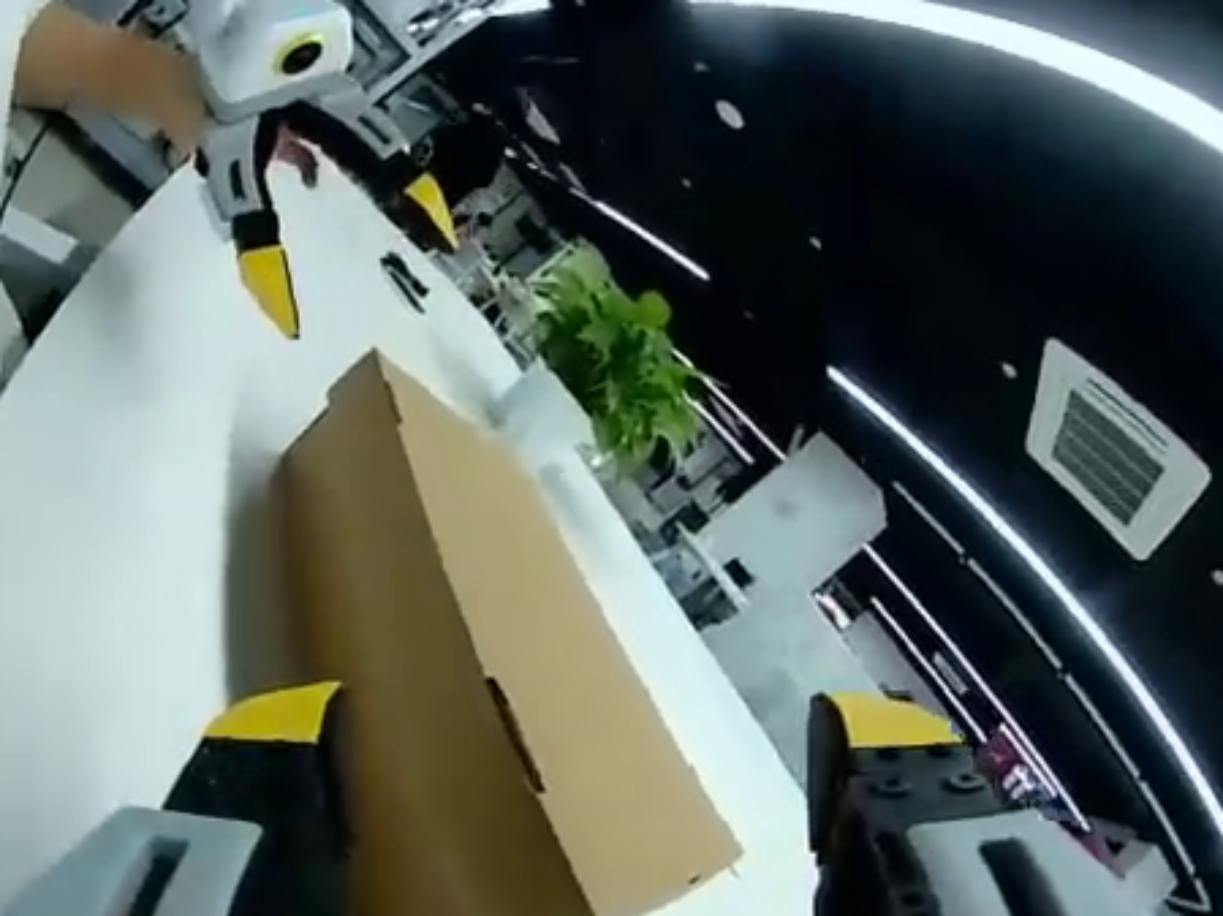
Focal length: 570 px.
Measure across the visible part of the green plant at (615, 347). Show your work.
True size ≈ 36.8 cm
Endpoints: (561, 267), (684, 449)
Size in the image = sqrt((684 - 561)^2 + (449 - 267)^2) = 220 px
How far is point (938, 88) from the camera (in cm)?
155.9
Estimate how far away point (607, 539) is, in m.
1.064
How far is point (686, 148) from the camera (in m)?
3.800
